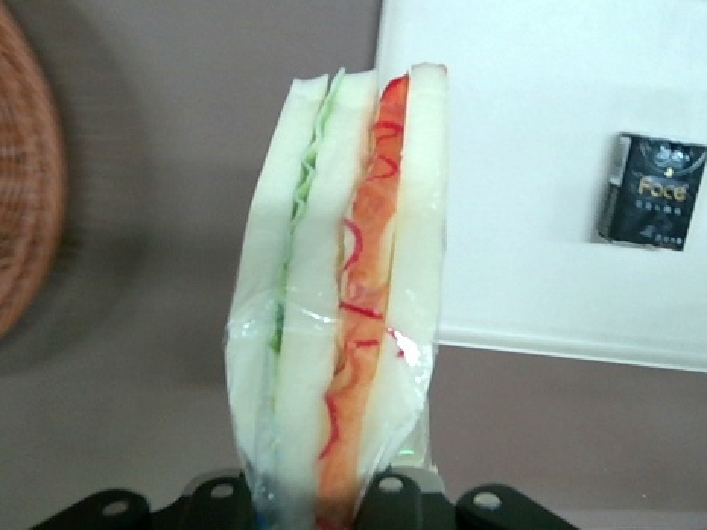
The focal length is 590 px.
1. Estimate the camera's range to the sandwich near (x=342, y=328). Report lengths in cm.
13.3 cm
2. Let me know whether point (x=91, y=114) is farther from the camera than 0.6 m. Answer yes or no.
no
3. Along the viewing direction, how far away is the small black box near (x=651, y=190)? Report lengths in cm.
37.0 cm
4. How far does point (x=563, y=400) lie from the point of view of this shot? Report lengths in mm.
440 mm
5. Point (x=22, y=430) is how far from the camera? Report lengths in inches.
18.0 in
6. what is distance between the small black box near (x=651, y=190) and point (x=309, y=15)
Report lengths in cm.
24.9 cm
